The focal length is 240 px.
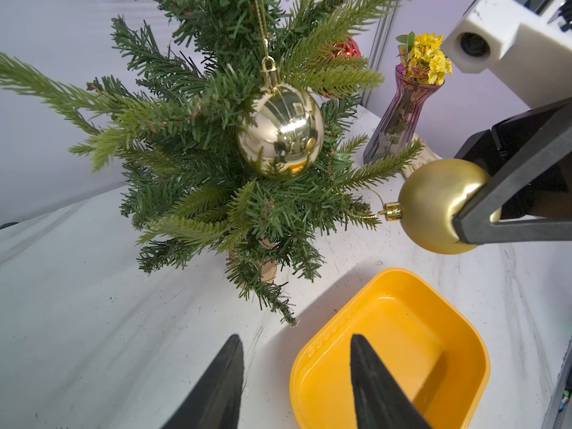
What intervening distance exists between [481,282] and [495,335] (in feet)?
0.290

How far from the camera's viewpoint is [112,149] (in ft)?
0.436

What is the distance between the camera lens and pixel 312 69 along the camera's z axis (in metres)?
0.166

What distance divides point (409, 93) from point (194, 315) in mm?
531

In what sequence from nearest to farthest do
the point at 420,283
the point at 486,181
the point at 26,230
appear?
1. the point at 486,181
2. the point at 420,283
3. the point at 26,230

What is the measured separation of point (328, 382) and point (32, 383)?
0.362m

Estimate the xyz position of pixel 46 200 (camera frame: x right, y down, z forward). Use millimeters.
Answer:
(-447, -25, 482)

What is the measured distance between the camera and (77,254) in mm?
417

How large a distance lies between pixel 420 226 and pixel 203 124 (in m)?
0.152

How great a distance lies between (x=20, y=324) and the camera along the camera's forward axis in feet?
1.152

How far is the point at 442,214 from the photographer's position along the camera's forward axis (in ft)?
0.436

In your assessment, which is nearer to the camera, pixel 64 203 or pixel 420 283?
pixel 420 283

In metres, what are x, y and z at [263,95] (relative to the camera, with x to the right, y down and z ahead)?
(-0.013, -0.065, 0.141)

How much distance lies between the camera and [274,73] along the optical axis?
134 millimetres

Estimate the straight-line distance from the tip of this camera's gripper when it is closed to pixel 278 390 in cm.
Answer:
27.7

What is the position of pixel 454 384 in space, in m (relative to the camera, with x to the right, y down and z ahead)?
(0.221, 0.207, 0.302)

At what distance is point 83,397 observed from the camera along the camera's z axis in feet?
1.003

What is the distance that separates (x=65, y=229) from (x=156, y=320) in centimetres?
24.2

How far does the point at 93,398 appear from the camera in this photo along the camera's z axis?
30.6cm

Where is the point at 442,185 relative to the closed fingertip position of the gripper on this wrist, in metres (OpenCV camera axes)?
(0.085, -0.065, 0.039)

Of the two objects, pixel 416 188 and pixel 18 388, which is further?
pixel 18 388

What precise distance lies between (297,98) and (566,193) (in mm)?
167

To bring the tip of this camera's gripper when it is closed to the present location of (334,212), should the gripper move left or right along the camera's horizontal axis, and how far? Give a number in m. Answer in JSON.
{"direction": "right", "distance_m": 0.032}

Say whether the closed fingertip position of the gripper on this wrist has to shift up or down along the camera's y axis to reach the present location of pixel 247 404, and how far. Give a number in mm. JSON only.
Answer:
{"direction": "down", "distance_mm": 173}

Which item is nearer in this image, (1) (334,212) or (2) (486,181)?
(2) (486,181)

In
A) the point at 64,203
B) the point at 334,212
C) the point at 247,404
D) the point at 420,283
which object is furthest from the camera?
the point at 64,203

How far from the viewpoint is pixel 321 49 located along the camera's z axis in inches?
6.33
